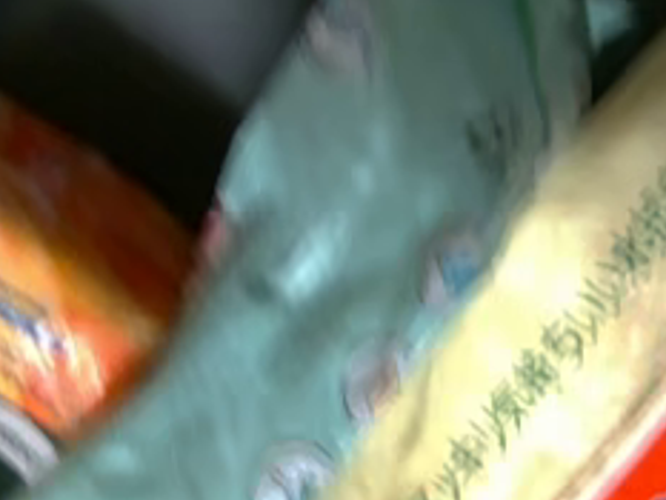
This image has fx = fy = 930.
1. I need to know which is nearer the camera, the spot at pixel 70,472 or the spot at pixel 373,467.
the spot at pixel 70,472
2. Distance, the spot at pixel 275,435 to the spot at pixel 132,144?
about 0.078 meters
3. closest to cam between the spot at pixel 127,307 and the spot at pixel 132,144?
the spot at pixel 127,307
